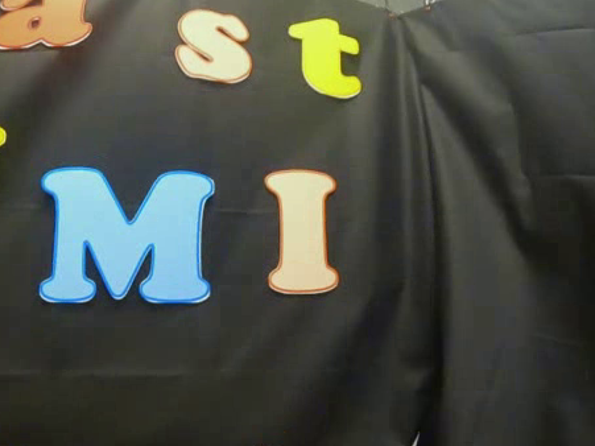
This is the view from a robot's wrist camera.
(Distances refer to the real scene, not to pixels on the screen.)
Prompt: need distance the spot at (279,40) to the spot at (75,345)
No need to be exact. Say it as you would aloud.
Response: Ninety-nine centimetres

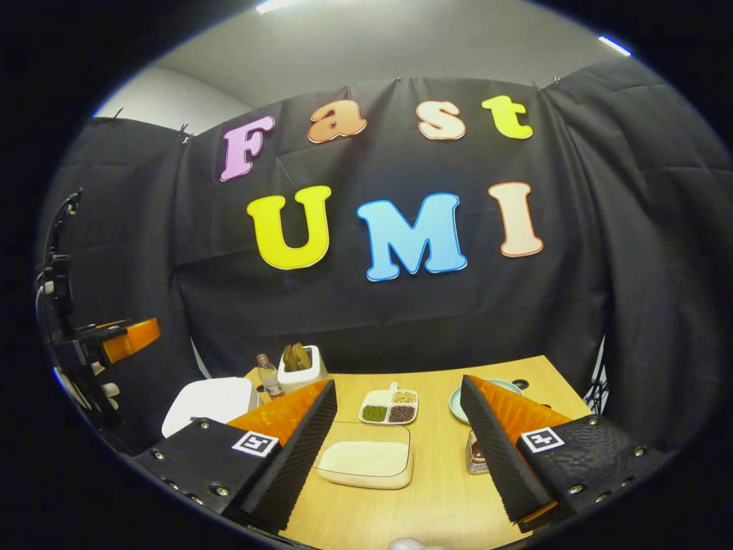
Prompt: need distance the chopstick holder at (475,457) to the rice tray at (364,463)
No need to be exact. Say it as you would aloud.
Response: Twenty-four centimetres

